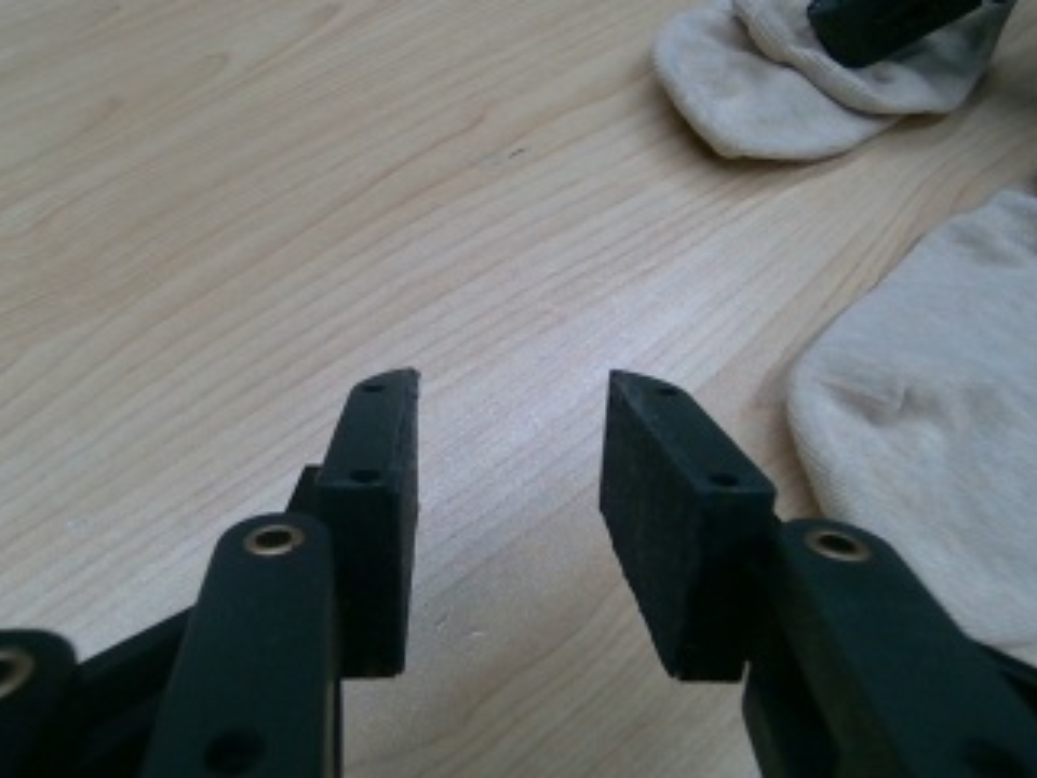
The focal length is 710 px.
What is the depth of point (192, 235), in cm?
21.1
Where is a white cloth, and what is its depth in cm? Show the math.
Location: (766, 95)
Opposite edges: (662, 79), (977, 79)
Size in pixels = 977 - 662 = 315 px
Real size ~ 9.6 cm
Depth = focal length * real size / size in pixels = 710 * 9.6 / 315 = 21.6 cm
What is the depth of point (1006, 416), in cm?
16.1
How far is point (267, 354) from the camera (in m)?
0.185
